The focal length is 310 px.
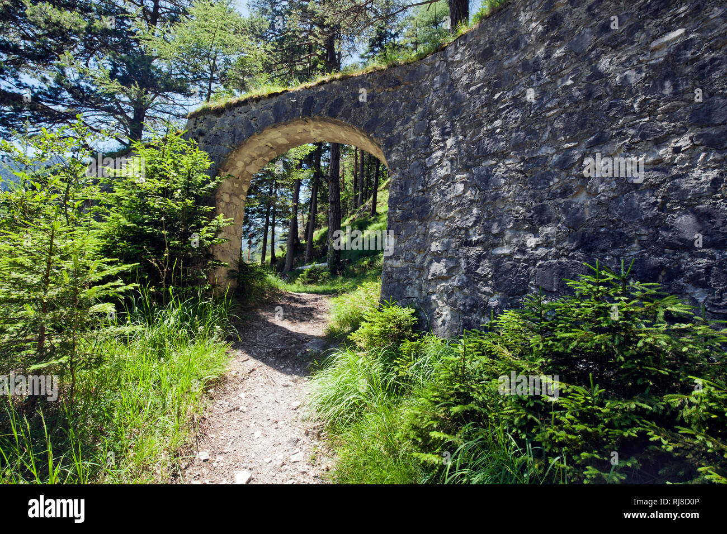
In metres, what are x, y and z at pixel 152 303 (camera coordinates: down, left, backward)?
(0.52, 3.01, -4.40)

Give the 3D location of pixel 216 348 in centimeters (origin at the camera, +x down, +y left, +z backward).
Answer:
(108, 195, -409)

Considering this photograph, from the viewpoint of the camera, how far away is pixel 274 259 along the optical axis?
17859 millimetres

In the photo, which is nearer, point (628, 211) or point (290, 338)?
point (628, 211)

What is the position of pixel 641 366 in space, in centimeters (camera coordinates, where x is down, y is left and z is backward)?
(63, -175, -194)

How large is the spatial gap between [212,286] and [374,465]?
4116 mm

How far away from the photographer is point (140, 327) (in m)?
3.03

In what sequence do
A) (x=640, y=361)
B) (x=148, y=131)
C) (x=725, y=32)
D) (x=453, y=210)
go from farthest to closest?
(x=148, y=131), (x=453, y=210), (x=725, y=32), (x=640, y=361)

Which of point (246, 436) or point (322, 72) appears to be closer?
point (246, 436)

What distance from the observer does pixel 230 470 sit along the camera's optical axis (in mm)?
2615

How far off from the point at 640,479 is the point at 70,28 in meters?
17.1

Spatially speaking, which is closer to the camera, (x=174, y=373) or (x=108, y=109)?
(x=174, y=373)

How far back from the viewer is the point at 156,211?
4621 millimetres

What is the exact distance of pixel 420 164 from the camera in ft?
14.4

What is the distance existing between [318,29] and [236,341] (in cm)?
897

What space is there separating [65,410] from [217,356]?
4.87 feet

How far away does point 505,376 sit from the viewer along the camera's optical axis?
227 cm

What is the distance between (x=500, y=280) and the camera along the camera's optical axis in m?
3.44

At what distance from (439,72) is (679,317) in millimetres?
3934

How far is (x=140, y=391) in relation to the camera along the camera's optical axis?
2805mm

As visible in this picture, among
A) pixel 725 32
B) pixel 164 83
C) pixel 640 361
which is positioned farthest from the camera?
pixel 164 83

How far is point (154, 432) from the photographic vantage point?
257 centimetres

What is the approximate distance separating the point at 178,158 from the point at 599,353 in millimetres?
5985
